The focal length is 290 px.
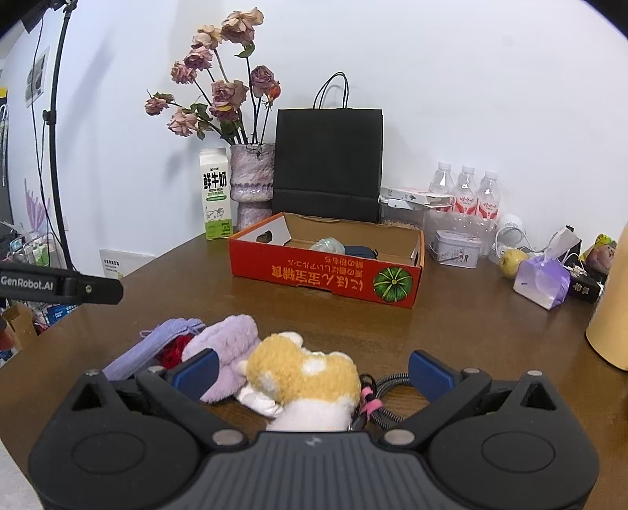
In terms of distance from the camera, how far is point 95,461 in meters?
0.037

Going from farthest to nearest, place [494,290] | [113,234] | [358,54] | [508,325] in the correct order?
[113,234]
[358,54]
[494,290]
[508,325]

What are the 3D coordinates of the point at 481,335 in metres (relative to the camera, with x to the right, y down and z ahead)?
(0.238, 0.076, 0.366)

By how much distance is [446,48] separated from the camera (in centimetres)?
49.4

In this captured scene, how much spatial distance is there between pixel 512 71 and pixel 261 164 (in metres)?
0.707

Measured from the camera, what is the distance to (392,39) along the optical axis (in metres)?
0.524

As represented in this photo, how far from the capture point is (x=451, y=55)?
49.8 cm

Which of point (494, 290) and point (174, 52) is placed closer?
point (494, 290)

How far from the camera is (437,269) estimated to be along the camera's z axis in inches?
22.67

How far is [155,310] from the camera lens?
401 millimetres

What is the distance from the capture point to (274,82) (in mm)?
508

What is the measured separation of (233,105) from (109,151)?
2.491 feet

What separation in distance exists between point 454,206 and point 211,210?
59.5 centimetres

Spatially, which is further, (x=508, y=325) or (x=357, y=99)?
(x=357, y=99)

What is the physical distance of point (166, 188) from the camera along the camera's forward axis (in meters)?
0.878

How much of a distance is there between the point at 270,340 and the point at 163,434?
19.6 cm

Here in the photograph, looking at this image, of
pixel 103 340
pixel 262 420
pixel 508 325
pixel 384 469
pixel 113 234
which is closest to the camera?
pixel 384 469

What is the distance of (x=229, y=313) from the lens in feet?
1.331

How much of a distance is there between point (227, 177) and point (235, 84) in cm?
23.5

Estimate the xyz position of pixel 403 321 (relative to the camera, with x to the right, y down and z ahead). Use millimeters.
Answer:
(126, 54, 399)

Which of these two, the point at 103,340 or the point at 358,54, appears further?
the point at 358,54

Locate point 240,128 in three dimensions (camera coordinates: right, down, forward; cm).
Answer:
(-17.8, -36.7, 61.1)

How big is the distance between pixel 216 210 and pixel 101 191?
771 millimetres
